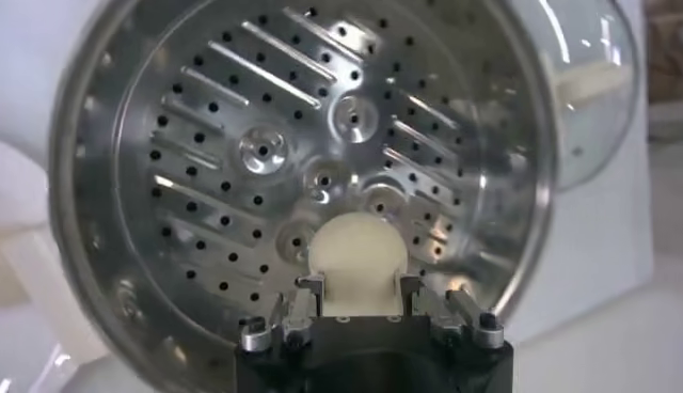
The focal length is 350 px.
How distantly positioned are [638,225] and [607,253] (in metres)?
0.071

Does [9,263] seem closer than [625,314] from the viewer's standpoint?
Yes

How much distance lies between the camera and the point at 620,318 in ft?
1.834

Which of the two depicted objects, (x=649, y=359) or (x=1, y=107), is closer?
(x=1, y=107)

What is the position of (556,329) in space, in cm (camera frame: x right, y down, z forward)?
(35.3, 20.9, 57.9)

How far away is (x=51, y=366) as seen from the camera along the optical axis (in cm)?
32.4

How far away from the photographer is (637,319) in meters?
0.546

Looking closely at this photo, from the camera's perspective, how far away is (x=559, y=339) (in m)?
0.563

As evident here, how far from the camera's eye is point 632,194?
22.26 inches

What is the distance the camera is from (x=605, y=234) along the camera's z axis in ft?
1.848

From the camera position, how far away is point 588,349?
527 millimetres

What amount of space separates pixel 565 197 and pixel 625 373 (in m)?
0.251

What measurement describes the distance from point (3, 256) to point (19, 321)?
6.1cm

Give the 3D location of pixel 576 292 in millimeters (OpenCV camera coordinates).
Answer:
(382, 145, 571)

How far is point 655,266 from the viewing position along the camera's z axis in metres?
0.610

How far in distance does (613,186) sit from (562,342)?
260 mm
